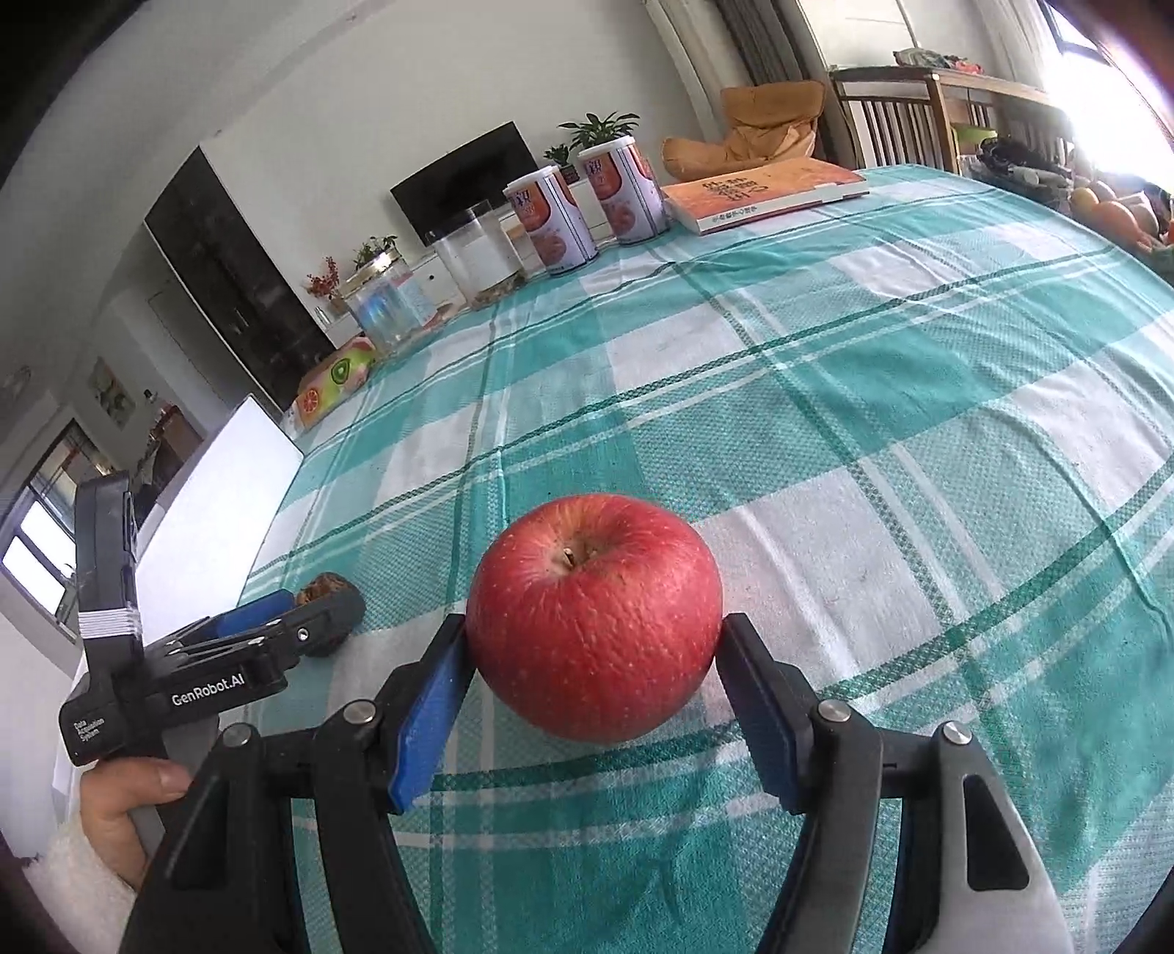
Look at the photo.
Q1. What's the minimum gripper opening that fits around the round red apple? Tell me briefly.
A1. roughly 0.060 m

